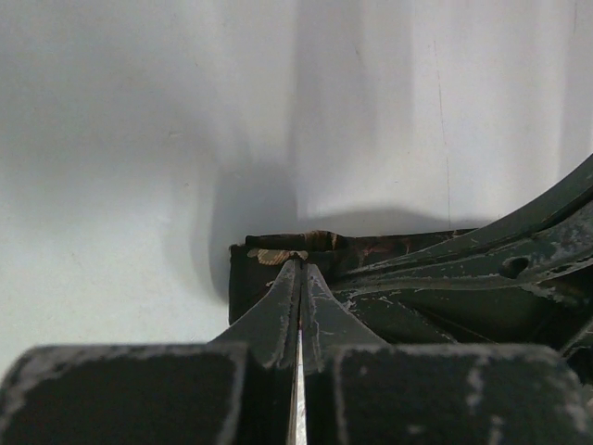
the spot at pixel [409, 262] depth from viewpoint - 15.4 centimeters
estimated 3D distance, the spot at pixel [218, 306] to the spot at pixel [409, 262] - 8.3 centimeters
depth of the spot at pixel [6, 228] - 12.5 centimeters
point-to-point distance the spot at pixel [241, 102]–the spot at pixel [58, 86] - 6.5 centimeters
